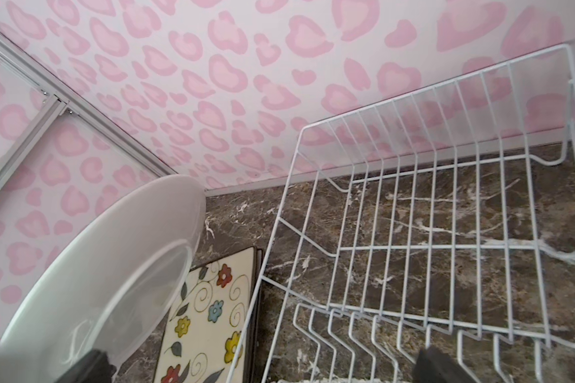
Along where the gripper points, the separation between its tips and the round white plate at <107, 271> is 0.09 m.
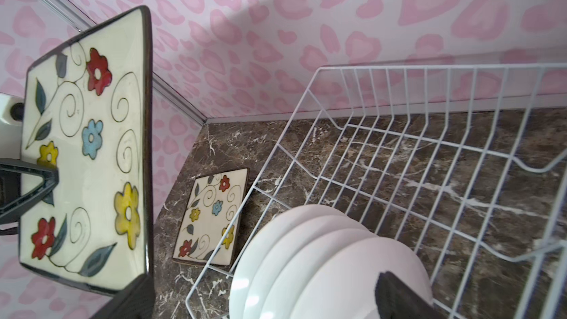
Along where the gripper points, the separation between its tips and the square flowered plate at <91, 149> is 0.13 m.
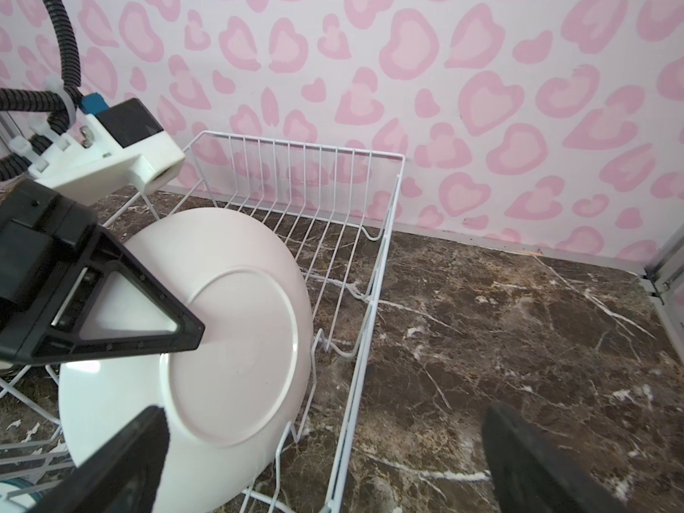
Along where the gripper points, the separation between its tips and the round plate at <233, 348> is 0.11 m.
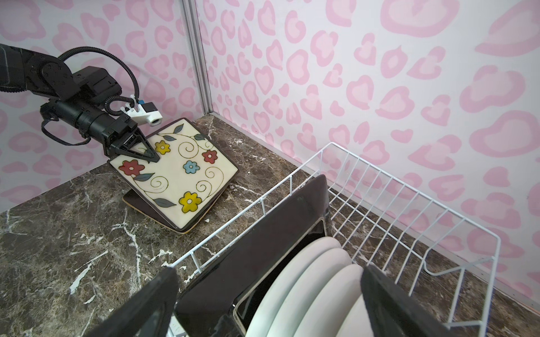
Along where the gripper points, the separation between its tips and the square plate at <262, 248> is 0.08 m.
